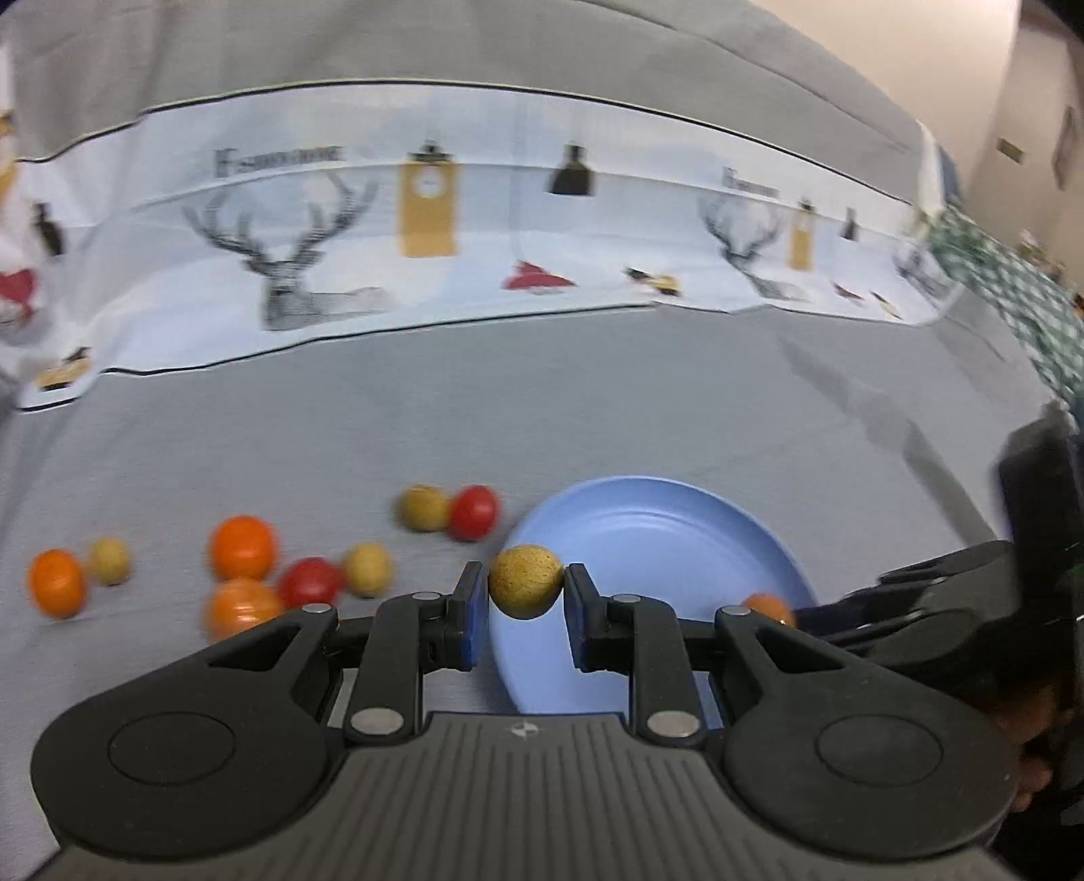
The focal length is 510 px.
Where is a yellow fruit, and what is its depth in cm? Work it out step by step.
Pixel: (526, 581)
Endpoints: (520, 618), (531, 545)
Size in pixels = sqrt((531 - 520)^2 + (618 - 545)^2) = 74 px
Actual size: about 2.1 cm
Depth = focal length * actual size / size in pixels = 510 * 2.1 / 74 = 14.5 cm
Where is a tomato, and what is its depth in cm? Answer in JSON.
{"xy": [475, 512], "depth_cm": 28.7}
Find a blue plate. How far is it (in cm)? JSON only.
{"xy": [651, 536], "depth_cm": 31.4}
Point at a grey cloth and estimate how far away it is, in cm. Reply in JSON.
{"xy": [610, 407], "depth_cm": 40.2}
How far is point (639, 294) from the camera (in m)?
0.533
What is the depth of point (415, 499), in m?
0.291
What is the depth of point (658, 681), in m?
0.071
